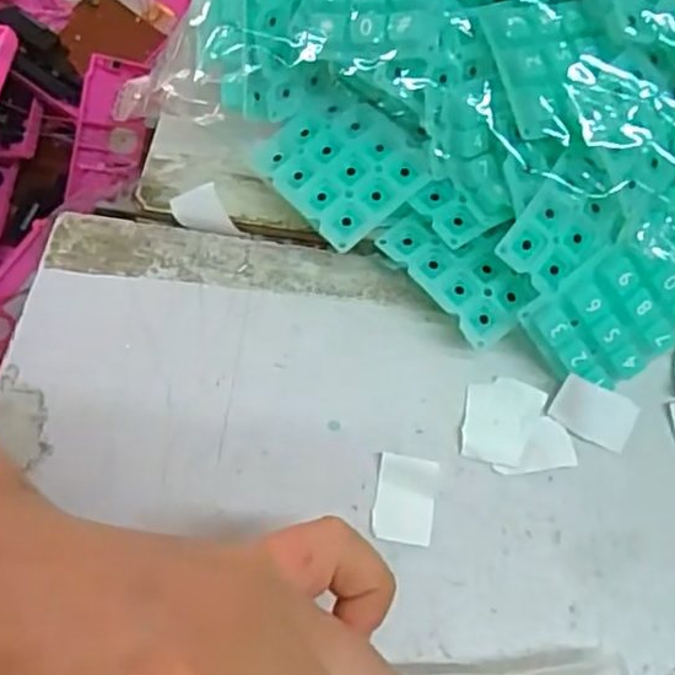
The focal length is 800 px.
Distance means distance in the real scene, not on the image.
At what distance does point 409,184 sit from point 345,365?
7.2 cm

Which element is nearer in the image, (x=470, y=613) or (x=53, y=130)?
(x=470, y=613)

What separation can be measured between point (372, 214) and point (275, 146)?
52 millimetres

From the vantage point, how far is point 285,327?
12.20 inches

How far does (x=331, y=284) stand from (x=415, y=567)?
0.361 feet

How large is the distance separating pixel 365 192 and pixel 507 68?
0.068m

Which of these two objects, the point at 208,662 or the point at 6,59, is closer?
the point at 208,662

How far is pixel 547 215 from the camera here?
282mm

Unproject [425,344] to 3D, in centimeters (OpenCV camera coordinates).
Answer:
(3.4, 0.2, 31.1)

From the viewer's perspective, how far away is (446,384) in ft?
0.992

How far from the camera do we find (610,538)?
283 mm

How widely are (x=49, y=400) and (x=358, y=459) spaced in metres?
0.114

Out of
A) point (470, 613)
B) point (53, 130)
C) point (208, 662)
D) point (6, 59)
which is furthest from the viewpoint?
point (53, 130)

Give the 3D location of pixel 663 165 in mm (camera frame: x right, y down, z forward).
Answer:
(118, -62, 281)

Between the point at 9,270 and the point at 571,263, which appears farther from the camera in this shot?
the point at 9,270

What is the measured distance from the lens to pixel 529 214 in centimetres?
28.1

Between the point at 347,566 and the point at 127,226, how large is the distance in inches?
6.92

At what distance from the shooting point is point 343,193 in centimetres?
29.6

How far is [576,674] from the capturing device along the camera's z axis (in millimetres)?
244

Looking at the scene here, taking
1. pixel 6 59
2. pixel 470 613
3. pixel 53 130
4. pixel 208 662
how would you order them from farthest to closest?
pixel 53 130 → pixel 6 59 → pixel 470 613 → pixel 208 662

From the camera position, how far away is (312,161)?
301 millimetres

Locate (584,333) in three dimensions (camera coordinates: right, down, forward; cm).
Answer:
(8.9, -0.2, 28.6)

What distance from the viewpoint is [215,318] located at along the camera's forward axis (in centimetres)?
30.9
